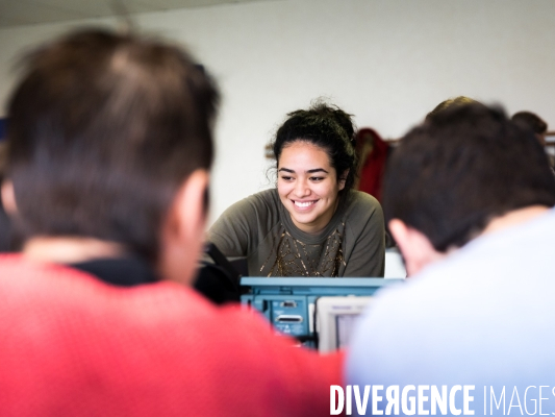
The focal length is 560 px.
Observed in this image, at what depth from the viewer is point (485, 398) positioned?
1.72 ft

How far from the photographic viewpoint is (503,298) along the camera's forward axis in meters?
0.50

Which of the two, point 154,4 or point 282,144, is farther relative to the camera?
point 154,4

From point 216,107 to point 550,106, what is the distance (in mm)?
3119

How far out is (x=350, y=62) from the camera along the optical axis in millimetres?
3498

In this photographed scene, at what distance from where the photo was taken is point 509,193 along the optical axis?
0.58 meters

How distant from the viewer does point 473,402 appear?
1.73 feet

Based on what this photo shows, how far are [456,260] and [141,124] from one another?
0.32 metres

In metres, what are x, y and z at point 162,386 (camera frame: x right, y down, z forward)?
(-0.09, 0.13, 0.42)

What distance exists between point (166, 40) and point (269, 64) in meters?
3.23

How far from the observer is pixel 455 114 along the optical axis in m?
0.64

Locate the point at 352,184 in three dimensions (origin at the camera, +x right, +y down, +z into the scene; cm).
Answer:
(23, -8, 173)

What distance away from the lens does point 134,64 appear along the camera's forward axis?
0.48 m

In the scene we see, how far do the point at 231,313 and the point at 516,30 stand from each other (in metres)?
3.26

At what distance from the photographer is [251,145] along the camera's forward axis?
147 inches

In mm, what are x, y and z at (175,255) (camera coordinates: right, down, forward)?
(-94, 44, 520)

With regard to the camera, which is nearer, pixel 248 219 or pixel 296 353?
pixel 296 353

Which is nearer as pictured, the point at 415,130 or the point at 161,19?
the point at 415,130

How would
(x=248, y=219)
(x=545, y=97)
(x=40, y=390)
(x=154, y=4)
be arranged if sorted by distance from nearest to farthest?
(x=40, y=390), (x=248, y=219), (x=545, y=97), (x=154, y=4)

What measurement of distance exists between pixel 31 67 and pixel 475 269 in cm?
43

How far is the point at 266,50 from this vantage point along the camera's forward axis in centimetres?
368

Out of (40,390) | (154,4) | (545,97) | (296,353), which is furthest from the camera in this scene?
(154,4)

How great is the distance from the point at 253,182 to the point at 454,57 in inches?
58.2
